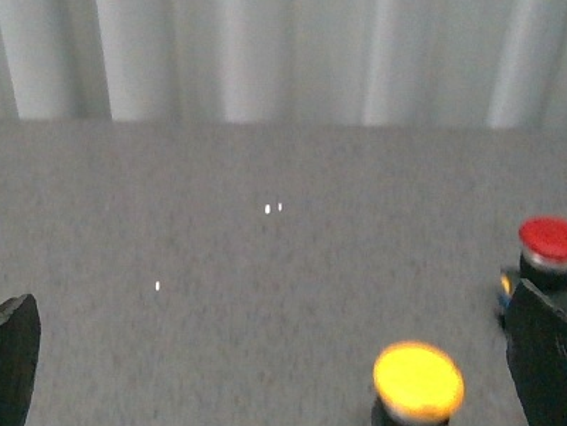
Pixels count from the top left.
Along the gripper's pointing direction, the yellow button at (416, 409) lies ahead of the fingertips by 8 cm.
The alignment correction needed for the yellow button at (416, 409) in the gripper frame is 8 cm right and 13 cm down.
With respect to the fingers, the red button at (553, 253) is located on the right.
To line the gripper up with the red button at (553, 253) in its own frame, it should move 18 cm right and 12 cm down.
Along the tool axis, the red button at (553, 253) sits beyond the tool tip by 18 cm.
